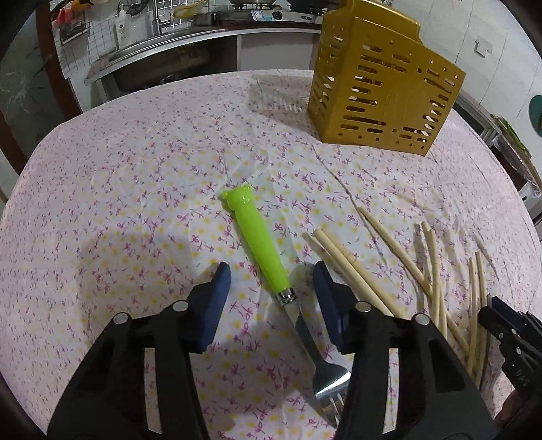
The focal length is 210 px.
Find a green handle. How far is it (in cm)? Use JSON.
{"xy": [251, 223], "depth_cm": 13.1}
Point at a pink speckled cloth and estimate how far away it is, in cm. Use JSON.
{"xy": [115, 219], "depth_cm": 13.3}
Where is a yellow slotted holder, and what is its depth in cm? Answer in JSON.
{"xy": [382, 90], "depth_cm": 14.2}
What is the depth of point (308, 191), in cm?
15.8
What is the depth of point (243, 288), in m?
0.12
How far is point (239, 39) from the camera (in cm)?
62.5
